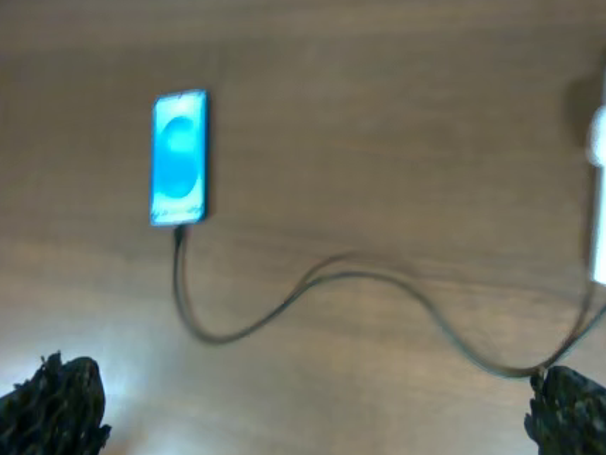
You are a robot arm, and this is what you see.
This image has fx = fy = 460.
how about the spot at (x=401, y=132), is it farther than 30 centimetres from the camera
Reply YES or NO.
YES.
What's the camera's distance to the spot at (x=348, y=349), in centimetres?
Roughly 47 centimetres.
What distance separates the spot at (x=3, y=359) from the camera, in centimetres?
Roughly 62 centimetres.
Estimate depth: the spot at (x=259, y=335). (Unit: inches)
Roughly 20 inches.
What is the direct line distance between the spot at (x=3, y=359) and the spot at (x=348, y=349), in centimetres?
Roughly 47 centimetres.
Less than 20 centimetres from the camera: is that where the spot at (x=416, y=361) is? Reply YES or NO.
NO.
